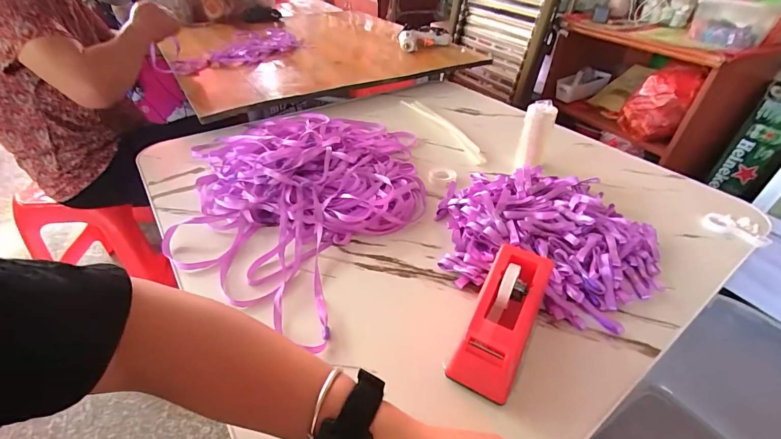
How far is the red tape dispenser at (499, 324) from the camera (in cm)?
37.1
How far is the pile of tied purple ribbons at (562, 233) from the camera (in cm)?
50.9
